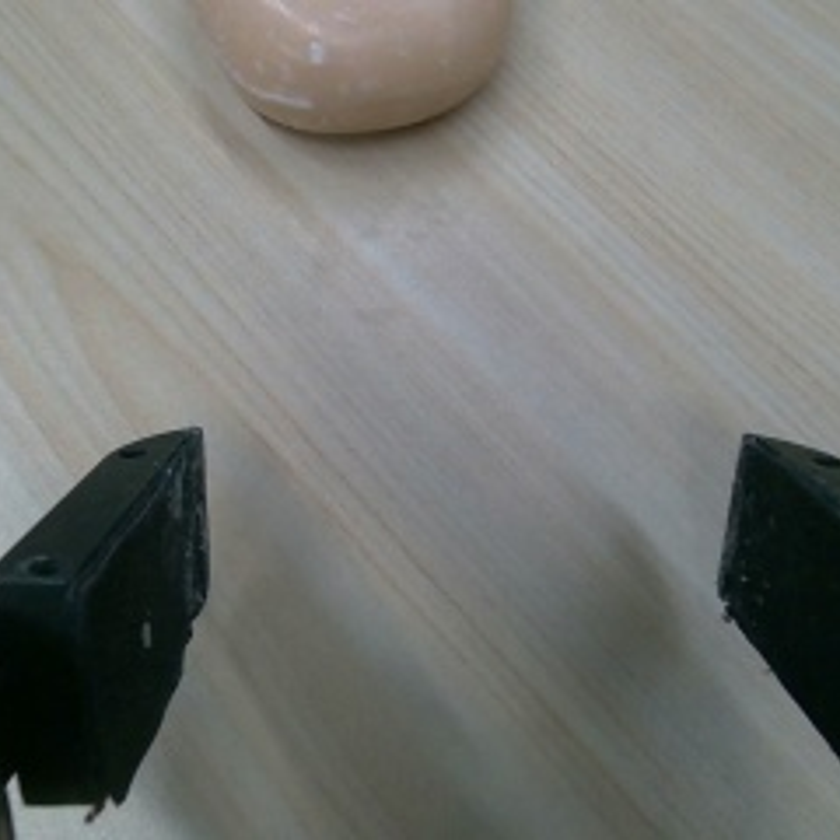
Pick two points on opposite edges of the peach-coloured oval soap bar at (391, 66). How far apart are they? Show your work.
True size ≈ 4.7 cm
Endpoints: (225, 66), (495, 66)
Size in pixels = 495 − 225 = 270 px
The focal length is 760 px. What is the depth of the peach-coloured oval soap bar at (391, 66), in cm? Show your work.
Distance = focal length × true size ÷ size in pixels = 760 × 4.7 ÷ 270 = 13.2 cm
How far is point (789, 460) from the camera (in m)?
0.08
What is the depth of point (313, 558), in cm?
11.6
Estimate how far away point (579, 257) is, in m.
0.13
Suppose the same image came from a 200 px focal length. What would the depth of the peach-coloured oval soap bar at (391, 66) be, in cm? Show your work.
Distance = focal length × true size ÷ size in pixels = 200 × 4.7 ÷ 270 = 3.5 cm
